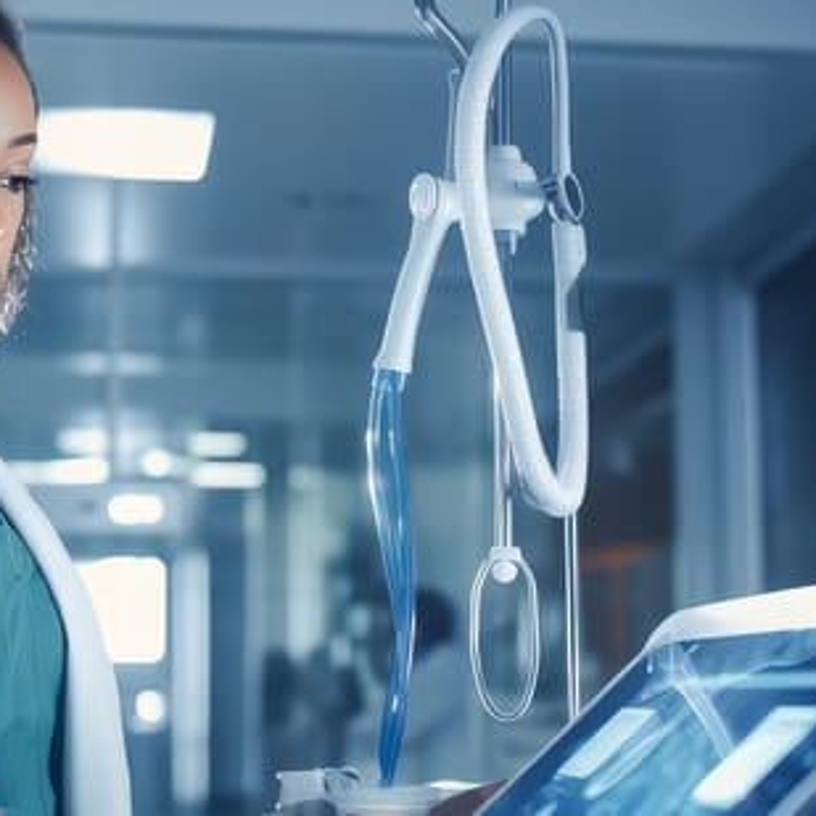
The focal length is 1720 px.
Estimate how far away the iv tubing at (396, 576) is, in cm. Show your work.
Edge pixels: (380, 366), (394, 781)
Physical size ≈ 26.3 cm
Size in pixels = √((394 − 380)² + (781 − 366)²) = 415 px
Distance from the camera = focal length × physical size / size in pixels = 1720 × 26.3 / 415 = 109.0 cm
